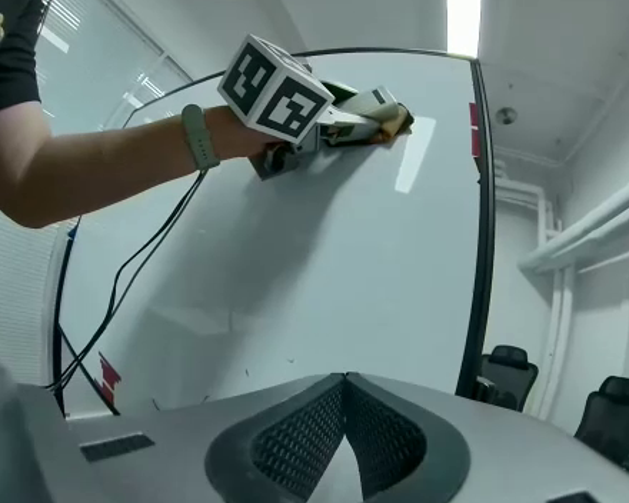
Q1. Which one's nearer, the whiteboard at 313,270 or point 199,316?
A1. the whiteboard at 313,270

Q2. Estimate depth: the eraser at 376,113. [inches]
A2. 10.4 in

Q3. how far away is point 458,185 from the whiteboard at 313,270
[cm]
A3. 22.1 cm

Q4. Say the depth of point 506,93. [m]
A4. 1.253 m

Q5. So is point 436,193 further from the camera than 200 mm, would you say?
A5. yep

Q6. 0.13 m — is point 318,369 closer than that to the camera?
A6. nope

